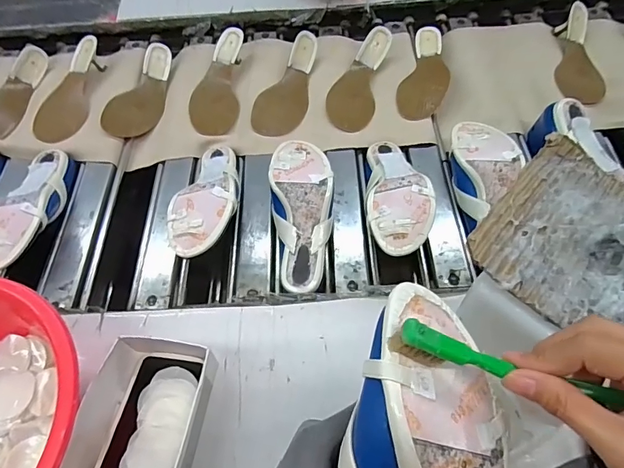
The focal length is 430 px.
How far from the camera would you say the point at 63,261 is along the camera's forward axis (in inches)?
23.90

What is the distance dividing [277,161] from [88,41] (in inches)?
19.11

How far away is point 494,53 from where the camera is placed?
2.653ft

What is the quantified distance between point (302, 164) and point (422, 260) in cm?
21.2

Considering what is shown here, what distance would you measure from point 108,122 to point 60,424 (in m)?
0.524

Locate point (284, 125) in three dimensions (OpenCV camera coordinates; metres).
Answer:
(-0.048, -0.188, 0.741)

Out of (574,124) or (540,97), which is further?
(540,97)

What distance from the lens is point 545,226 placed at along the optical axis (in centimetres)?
36.2

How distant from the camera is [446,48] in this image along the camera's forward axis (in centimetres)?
81.8

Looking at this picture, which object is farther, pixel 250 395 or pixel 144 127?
pixel 144 127

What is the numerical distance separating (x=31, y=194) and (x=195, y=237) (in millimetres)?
248

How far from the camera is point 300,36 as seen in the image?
79.0 centimetres

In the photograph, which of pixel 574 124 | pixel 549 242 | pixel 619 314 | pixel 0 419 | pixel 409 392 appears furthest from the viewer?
pixel 574 124

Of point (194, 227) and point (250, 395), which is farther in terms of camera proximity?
point (194, 227)

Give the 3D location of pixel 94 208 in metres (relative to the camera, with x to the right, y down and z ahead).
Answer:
(-0.333, -0.039, 0.652)

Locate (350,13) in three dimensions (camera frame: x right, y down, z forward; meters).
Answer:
(0.078, -0.452, 0.874)

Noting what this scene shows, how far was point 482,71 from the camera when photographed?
2.589 feet

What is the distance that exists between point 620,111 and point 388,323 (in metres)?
0.766

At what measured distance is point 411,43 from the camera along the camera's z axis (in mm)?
814

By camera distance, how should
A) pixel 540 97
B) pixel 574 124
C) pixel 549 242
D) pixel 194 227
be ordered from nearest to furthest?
pixel 549 242 → pixel 194 227 → pixel 574 124 → pixel 540 97

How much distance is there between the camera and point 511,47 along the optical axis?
81.2 centimetres

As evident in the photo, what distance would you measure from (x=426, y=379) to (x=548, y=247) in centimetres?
19.0

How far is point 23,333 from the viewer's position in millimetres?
488
